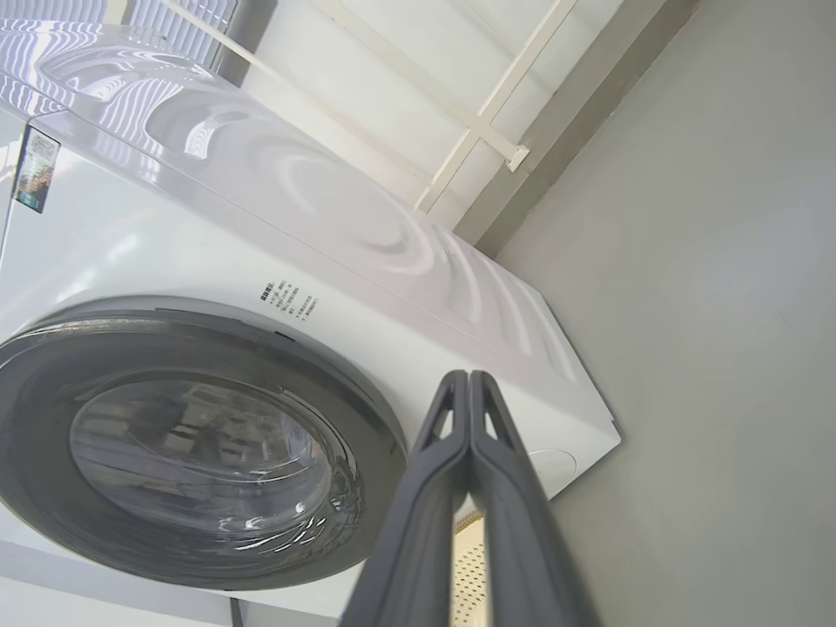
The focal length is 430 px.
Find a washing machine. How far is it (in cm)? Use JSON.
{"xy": [194, 316], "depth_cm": 38.3}
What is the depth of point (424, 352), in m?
0.457
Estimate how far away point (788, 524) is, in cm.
40.6
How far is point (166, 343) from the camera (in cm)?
37.8
